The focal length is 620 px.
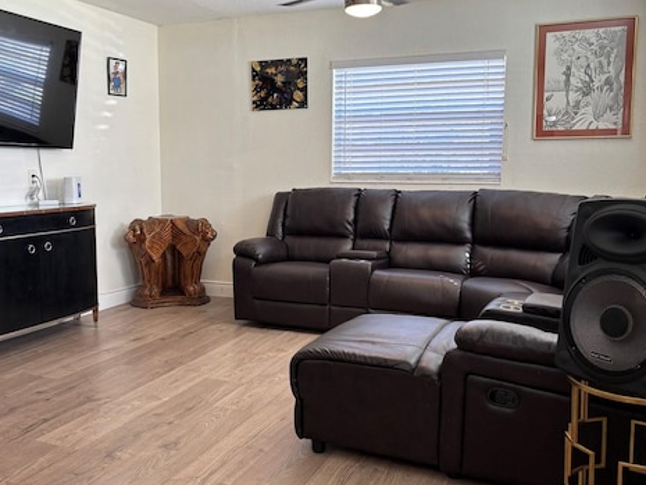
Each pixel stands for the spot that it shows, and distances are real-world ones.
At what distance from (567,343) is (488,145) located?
3292 millimetres

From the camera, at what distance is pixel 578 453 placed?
2.24m

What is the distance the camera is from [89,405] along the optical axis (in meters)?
3.13

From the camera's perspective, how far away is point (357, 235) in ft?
16.3

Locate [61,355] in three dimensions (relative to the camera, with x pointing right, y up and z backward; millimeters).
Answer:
(-1709, -736, -3963)

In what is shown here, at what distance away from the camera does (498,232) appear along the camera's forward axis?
4.51 metres

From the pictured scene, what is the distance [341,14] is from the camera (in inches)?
208

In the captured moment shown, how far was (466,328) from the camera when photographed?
2360 mm

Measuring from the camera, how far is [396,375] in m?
2.45

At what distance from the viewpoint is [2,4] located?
166 inches

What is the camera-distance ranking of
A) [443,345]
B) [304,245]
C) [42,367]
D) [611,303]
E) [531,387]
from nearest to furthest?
1. [611,303]
2. [531,387]
3. [443,345]
4. [42,367]
5. [304,245]

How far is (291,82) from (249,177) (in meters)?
0.94

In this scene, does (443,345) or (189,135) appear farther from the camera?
(189,135)

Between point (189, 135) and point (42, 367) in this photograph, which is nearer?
point (42, 367)

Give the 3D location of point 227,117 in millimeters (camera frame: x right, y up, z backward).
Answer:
(-903, 1175, -5740)

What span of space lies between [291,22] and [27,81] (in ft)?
7.61

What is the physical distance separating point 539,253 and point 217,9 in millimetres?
3294

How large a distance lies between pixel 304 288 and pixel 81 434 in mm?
2082

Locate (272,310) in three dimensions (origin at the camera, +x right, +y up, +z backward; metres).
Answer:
(-0.38, -0.51, -4.66)

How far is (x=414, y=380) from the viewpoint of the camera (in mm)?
2418

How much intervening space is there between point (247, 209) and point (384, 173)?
1.33 meters

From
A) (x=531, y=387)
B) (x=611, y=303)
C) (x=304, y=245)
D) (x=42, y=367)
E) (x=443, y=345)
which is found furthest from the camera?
(x=304, y=245)

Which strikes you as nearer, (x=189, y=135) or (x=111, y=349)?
(x=111, y=349)
